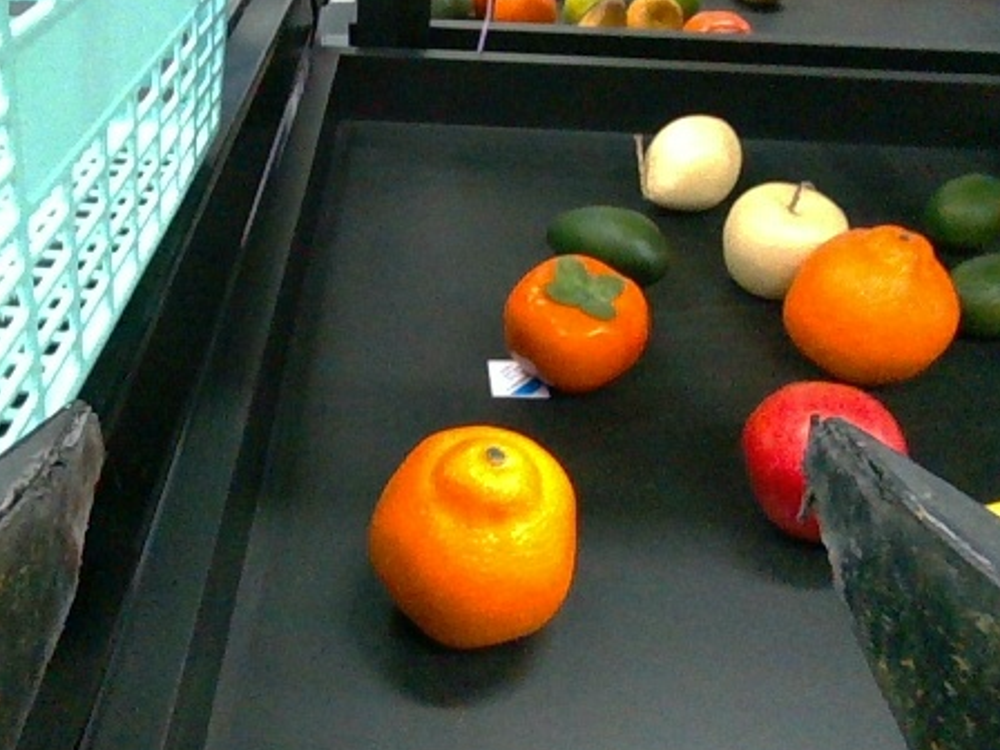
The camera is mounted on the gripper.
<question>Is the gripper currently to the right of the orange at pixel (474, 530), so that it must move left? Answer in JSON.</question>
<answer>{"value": false}</answer>
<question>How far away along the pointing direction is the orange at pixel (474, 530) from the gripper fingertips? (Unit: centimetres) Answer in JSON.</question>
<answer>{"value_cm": 19.8}</answer>
